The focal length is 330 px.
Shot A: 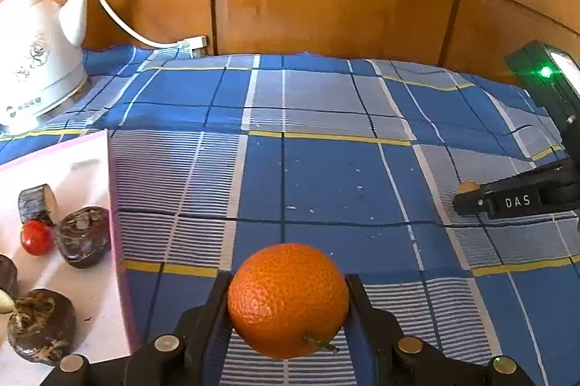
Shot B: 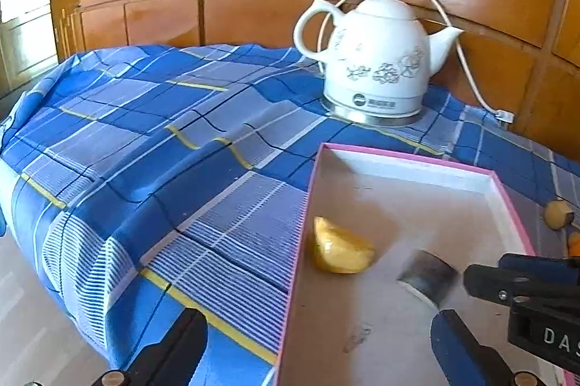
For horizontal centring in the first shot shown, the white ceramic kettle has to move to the right.
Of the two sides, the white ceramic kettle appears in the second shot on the right.
